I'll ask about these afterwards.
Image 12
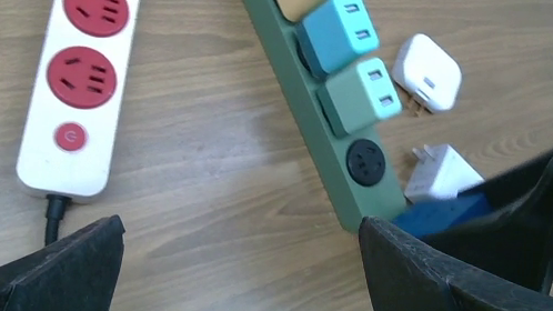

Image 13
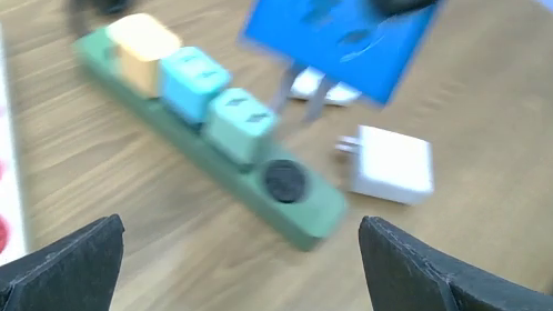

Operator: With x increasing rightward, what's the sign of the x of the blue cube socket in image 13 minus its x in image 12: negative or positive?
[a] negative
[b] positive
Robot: a
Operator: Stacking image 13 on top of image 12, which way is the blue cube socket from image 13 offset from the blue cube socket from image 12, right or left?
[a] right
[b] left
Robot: b
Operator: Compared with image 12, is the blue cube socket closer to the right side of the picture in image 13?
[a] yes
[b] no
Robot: b
